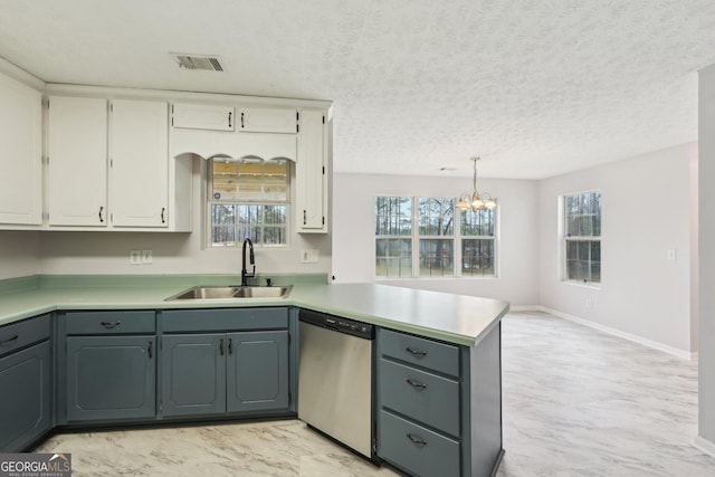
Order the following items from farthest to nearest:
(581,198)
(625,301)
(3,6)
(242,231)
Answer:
(581,198) > (625,301) > (242,231) > (3,6)

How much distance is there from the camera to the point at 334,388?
2.22 metres

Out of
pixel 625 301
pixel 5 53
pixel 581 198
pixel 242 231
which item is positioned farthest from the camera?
pixel 581 198

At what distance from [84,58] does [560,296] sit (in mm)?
6903

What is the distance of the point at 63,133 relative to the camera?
265 centimetres

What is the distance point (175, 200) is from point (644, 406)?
13.4ft

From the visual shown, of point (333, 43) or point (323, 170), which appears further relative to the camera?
point (323, 170)

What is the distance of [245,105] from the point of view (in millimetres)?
2885

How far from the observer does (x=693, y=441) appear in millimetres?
2357

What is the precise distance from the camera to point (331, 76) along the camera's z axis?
2516 mm

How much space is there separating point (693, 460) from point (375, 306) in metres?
2.13

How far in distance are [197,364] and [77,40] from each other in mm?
2087

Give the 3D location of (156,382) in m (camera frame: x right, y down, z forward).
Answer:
(-1.31, 0.94, 2.36)

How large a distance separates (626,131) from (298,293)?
144 inches

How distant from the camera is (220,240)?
3182mm

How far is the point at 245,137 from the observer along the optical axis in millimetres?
2869

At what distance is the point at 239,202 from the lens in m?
3.20

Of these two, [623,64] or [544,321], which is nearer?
[623,64]

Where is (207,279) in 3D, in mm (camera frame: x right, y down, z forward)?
(-1281, 352, 3074)

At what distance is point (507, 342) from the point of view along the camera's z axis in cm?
467

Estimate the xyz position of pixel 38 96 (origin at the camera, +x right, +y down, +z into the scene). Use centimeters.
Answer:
(-229, -102, 259)

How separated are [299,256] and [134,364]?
1.45 meters

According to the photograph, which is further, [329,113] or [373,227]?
[373,227]
